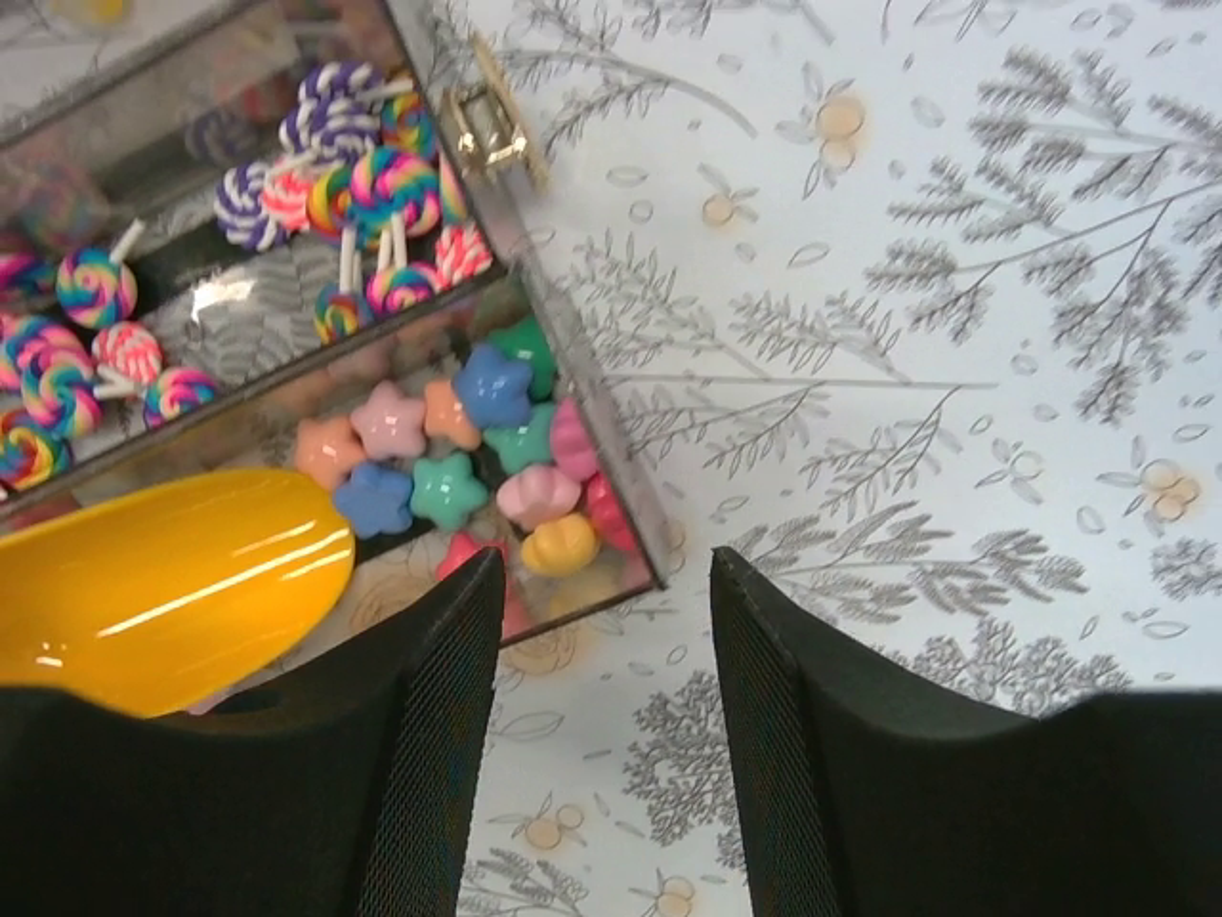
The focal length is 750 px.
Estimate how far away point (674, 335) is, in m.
0.224
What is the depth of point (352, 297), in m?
0.213
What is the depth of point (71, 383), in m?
0.229
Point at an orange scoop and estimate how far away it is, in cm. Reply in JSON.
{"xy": [146, 600], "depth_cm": 21.1}
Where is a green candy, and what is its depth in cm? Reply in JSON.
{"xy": [524, 342], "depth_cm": 21.3}
